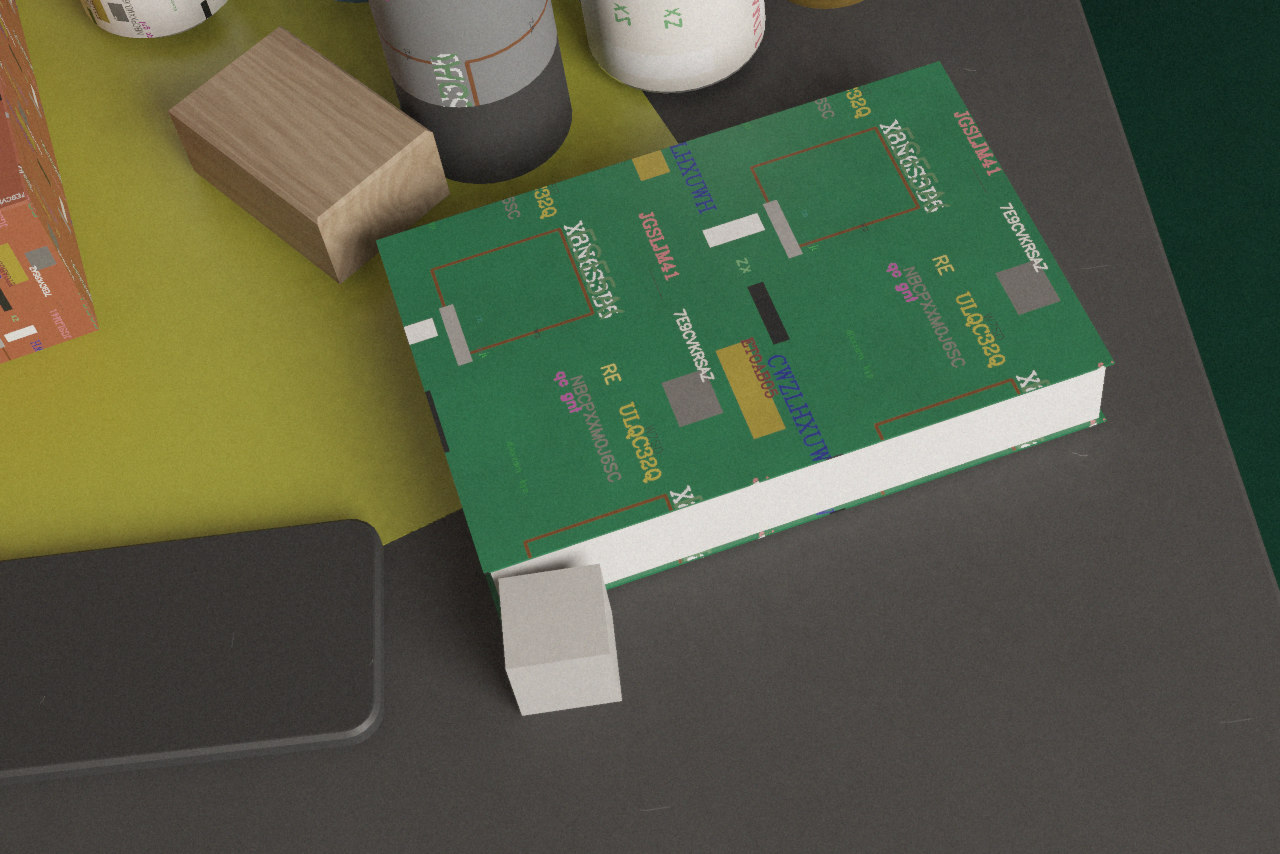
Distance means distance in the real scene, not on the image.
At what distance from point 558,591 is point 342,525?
0.09 metres

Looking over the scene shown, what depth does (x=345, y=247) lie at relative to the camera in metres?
0.69

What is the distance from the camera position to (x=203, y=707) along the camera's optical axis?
0.61m

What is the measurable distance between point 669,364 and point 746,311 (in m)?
0.03

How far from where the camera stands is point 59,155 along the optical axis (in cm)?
75.4

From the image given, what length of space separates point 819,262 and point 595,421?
0.09 meters

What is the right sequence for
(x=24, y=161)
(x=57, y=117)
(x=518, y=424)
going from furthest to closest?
(x=57, y=117), (x=24, y=161), (x=518, y=424)

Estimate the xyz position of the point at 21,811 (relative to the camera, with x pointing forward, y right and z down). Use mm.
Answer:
(605, -184, 115)

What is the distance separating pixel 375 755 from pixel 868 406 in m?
0.18

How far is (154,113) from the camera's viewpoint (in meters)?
0.76

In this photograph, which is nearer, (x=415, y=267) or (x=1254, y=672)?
(x=1254, y=672)

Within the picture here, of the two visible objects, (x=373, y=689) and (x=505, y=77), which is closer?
(x=373, y=689)

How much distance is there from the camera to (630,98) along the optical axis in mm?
739

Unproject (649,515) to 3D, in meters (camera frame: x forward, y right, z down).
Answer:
(0.601, 0.003, 0.026)

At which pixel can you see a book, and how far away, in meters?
(740, 334), 0.634 meters

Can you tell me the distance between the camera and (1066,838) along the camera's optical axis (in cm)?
56.5

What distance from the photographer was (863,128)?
2.219ft

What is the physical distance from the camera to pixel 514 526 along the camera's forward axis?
60.4cm
